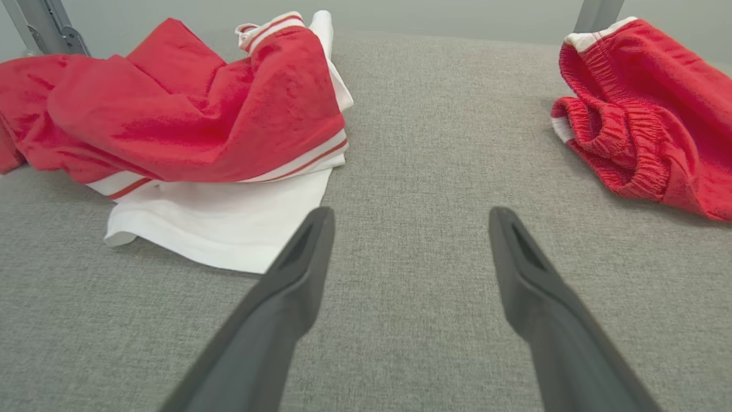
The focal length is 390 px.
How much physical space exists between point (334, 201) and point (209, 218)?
69mm

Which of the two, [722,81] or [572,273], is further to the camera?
[722,81]

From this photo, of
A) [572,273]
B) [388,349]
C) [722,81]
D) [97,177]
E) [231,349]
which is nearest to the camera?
[231,349]

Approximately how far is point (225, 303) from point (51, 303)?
0.09 meters

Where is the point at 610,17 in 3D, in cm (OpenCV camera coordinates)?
(45.1, -34.9, 66.4)

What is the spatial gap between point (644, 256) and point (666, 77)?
117 millimetres

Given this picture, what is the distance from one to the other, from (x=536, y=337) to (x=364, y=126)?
22.8cm

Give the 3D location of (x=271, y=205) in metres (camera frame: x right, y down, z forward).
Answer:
(-0.053, -0.001, 0.226)

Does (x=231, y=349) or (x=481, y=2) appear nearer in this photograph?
(x=231, y=349)

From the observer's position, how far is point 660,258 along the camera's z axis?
0.657ft

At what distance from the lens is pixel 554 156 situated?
257 millimetres

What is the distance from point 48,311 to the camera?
19.3 centimetres

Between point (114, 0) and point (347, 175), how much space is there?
75.2cm

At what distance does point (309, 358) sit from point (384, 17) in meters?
0.68

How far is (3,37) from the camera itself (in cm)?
60.7

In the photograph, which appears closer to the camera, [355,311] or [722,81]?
[355,311]

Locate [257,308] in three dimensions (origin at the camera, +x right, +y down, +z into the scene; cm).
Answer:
(-2.0, 1.9, 7.5)

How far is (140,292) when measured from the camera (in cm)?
19.7

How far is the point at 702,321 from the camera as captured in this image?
177 mm

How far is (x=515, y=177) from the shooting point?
0.24 metres

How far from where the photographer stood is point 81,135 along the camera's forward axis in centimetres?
20.4

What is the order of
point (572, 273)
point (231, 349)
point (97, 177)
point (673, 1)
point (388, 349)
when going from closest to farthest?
point (231, 349) < point (388, 349) < point (572, 273) < point (97, 177) < point (673, 1)

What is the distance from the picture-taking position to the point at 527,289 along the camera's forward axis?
0.08m
